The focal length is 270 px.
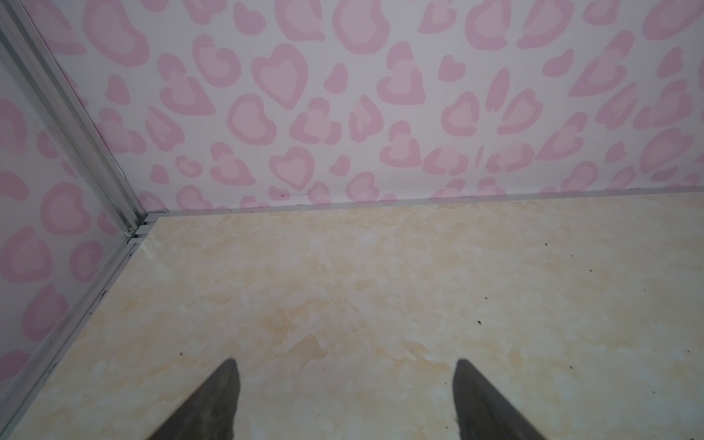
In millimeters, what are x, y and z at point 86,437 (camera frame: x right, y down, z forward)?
(-235, 180, 236)

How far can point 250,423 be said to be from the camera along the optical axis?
24.5 cm

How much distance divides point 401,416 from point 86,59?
0.533m

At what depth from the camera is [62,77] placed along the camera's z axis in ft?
1.131

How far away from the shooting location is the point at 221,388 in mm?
80

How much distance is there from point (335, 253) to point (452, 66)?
287 millimetres

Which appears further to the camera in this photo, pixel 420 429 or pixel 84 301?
pixel 84 301

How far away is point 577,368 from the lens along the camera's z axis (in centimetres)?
27.8

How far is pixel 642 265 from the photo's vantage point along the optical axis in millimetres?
367

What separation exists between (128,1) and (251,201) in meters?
0.282

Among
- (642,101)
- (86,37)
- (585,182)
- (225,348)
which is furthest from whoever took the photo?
(585,182)

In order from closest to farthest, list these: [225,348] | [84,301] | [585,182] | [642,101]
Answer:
[225,348] < [84,301] < [642,101] < [585,182]

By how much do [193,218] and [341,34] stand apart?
13.56 inches

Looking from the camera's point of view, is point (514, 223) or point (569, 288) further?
point (514, 223)

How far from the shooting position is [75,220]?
15.31 inches

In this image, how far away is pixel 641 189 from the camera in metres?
0.501

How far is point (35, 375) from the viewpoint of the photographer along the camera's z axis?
31.1 centimetres

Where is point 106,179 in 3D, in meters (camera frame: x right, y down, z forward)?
(-0.378, -0.058, 0.410)

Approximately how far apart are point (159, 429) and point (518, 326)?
341 mm

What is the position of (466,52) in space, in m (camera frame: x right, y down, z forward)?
(0.149, -0.206, 0.363)

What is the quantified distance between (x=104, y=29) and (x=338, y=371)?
1.517 ft

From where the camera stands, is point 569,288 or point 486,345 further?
point 569,288

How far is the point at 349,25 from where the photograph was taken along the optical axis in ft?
1.108
